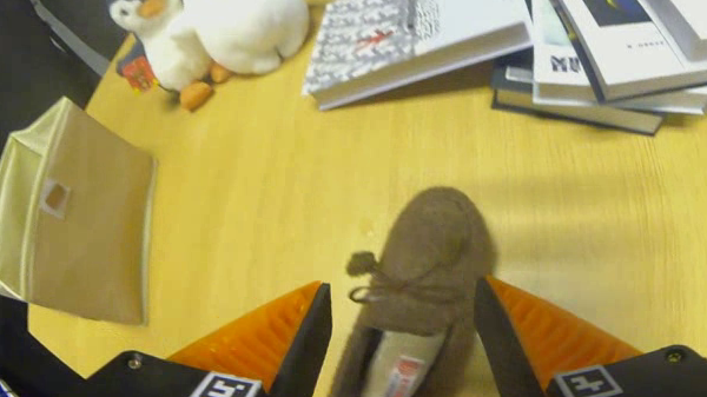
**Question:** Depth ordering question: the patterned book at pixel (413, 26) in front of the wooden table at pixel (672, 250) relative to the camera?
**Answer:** No

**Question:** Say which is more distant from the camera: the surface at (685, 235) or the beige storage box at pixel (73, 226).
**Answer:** beige storage box at pixel (73, 226)

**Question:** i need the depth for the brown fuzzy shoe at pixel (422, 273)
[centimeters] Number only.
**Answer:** 27.0

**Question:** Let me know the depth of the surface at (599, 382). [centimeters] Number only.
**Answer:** 6.6

